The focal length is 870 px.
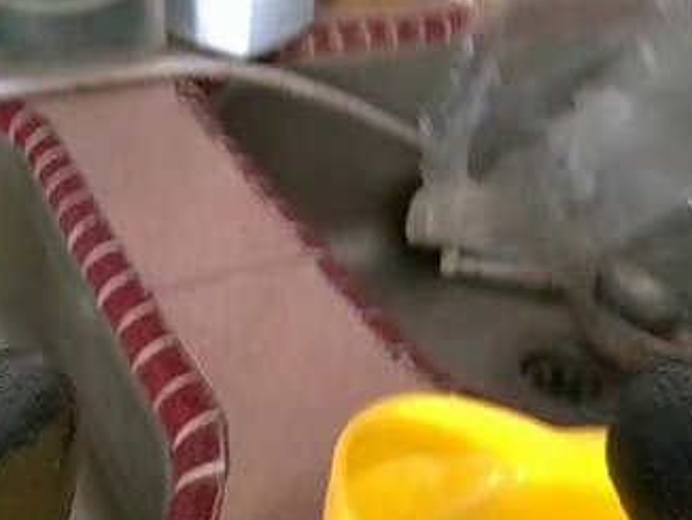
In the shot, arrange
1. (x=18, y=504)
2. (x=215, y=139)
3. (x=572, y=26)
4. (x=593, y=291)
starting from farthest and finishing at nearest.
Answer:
(x=572, y=26), (x=593, y=291), (x=215, y=139), (x=18, y=504)

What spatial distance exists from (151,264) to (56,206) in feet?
0.207

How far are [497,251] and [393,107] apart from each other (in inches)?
4.37

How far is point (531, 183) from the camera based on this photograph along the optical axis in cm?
55.6

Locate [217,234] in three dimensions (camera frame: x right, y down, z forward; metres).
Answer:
(-0.050, -0.010, 0.334)

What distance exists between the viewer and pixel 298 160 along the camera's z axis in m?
0.521

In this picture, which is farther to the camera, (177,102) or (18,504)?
(177,102)

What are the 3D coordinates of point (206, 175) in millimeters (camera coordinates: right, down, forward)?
(-60, -36, 370)

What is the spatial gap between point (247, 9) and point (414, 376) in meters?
0.250

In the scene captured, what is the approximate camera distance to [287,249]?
1.084ft

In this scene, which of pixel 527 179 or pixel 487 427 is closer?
pixel 487 427

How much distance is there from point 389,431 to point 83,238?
20.0 cm

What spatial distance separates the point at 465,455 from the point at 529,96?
1.530ft

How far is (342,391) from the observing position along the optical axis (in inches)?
10.60

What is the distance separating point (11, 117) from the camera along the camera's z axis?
0.401 metres

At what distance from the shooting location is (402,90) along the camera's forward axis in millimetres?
546

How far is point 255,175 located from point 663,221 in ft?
0.970

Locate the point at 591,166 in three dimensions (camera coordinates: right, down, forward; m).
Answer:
(0.152, -0.057, 0.555)

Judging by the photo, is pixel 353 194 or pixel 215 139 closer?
pixel 215 139

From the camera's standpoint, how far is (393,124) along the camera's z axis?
538 mm

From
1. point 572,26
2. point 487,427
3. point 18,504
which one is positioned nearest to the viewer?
point 18,504

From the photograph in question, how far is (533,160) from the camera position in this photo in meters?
0.565

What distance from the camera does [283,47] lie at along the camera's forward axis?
1.632 feet
